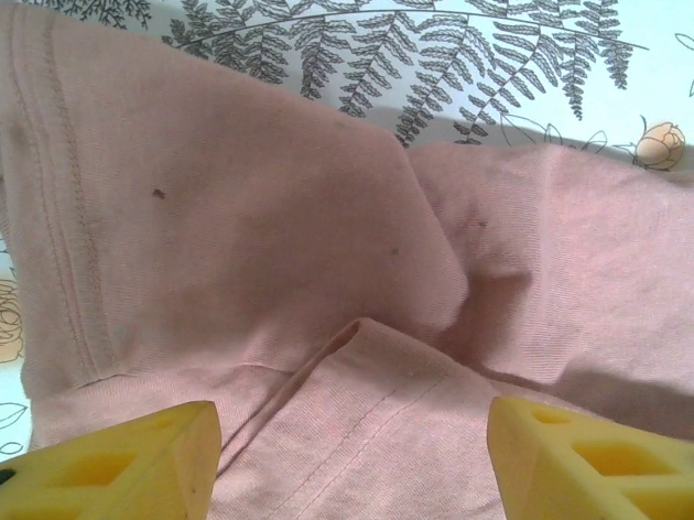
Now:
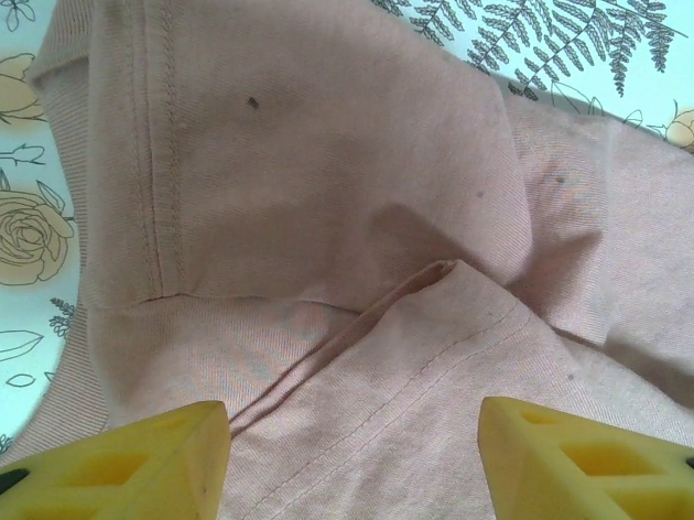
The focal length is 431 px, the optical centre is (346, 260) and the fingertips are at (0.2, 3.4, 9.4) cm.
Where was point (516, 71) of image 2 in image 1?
[460, 109]
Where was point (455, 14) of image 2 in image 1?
[390, 63]
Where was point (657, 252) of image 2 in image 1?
[622, 275]
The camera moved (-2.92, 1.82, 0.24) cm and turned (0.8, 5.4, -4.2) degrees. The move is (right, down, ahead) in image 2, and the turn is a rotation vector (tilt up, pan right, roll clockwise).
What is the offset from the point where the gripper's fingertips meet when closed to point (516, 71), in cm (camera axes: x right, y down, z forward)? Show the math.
In image 1: (460, 109)
Lens distortion: small
Corrected for the turn = (460, 109) rotated by (-0.8, -5.4, 4.2) degrees = (427, 126)
Shift in x = 427 - 516 = -89 px
Pixels from centre = 427 - 346 = 81 px
Depth = (focal length · move right - pixels from centre · move ahead) / shift = (431 · (-2.92) - 81 · 0.24) / (-89) = (-1258.52 - 19.44) / (-89) = -1277.96 / (-89) = 14.4 cm
Right of the camera = (x - centre x) · depth / focal length = (516 - 346) · 14.4 / 431 = 5.7 cm
Down from the camera = (y - centre y) · depth / focal length = (71 - 260) · 14.4 / 431 = -6.3 cm
Offset = (right, down, depth) - fingertips = (5.7, -6.3, 14.4) - (0.2, 3.4, 9.4) = (5.5, -9.7, 5.0) cm
Is that point where the fingertips would close? no
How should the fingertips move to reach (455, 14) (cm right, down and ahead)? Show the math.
In image 1: (390, 63)
Lens distortion: small
Corrected for the turn = (390, 63) rotated by (-0.8, -5.4, 4.2) degrees = (363, 74)
Shift in x = 363 - 455 = -92 px
Pixels from centre = 363 - 346 = 17 px
Depth = (focal length · move right - pixels from centre · move ahead) / shift = (431 · (-2.92) - 17 · 0.24) / (-92) = (-1258.52 - 4.08) / (-92) = -1262.6 / (-92) = 13.7 cm
Right of the camera = (x - centre x) · depth / focal length = (455 - 346) · 13.7 / 431 = 3.5 cm
Down from the camera = (y - centre y) · depth / focal length = (14 - 260) · 13.7 / 431 = -7.8 cm
Offset = (right, down, depth) - fingertips = (3.5, -7.8, 13.7) - (0.2, 3.4, 9.4) = (3.3, -11.2, 4.3) cm
Is that point where the fingertips would close? no
